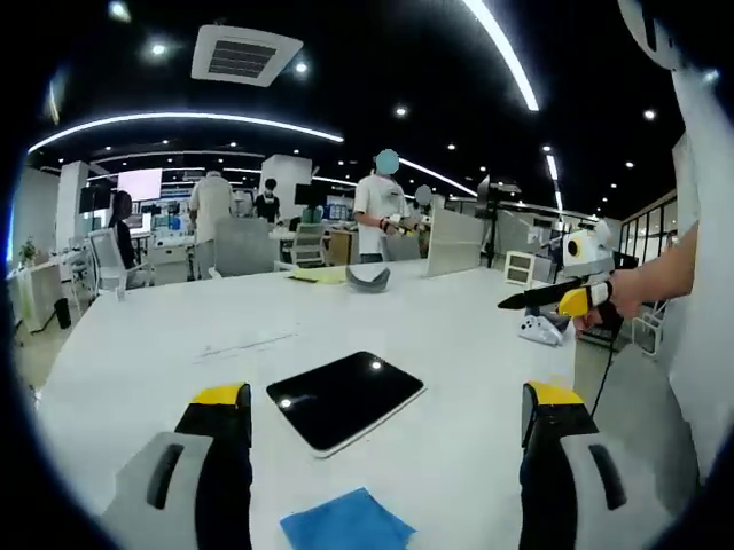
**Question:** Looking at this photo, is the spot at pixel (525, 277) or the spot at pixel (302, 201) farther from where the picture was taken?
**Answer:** Out of the spot at pixel (525, 277) and the spot at pixel (302, 201), the one further from the camera is the spot at pixel (302, 201).

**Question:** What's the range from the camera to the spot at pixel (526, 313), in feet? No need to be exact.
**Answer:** The spot at pixel (526, 313) has a depth from the camera of 2 ft.

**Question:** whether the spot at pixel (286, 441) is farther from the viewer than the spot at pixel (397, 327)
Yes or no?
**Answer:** no

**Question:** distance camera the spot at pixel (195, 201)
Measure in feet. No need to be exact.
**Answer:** The depth of the spot at pixel (195, 201) is 6 ft.

